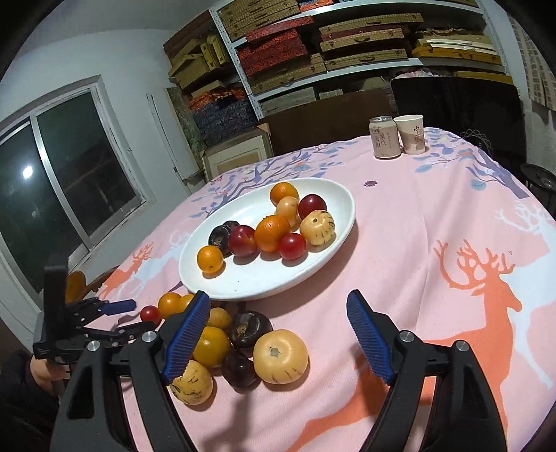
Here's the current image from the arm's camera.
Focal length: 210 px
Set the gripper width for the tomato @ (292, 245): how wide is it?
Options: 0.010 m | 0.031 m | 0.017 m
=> 0.031 m
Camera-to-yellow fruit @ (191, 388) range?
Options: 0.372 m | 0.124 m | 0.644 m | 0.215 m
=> 0.124 m
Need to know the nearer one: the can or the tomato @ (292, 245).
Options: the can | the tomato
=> the tomato
